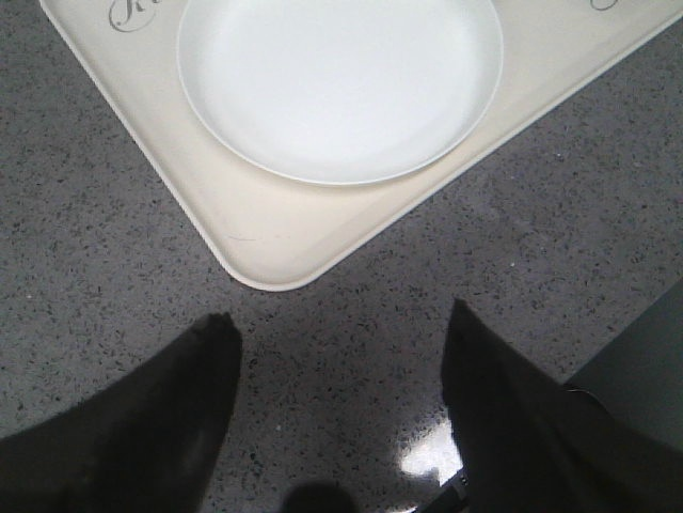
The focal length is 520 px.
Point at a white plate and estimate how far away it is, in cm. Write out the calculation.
Position in the image: (328, 91)
Endpoints: (186, 92), (494, 92)
Apparent size = 494 - 186 = 308 px
Physical size ≈ 17.2 cm
Depth = focal length × physical size / apparent size = 520 × 17.2 / 308 = 29.0 cm
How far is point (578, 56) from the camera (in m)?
0.320
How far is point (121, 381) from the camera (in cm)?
8.5
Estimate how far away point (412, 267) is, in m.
0.272
